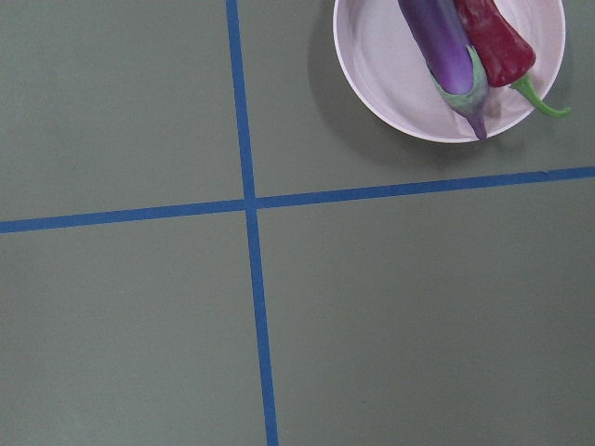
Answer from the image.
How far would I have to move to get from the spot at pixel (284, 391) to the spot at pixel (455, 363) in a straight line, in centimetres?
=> Roughly 15.5 centimetres.
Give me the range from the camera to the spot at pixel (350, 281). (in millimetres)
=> Roughly 387 millimetres.
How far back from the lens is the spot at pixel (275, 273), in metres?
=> Roughly 0.386 metres.
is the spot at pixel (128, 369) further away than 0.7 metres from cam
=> No.
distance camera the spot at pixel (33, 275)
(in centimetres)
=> Roughly 38.2 centimetres.
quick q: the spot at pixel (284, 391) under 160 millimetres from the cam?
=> No.
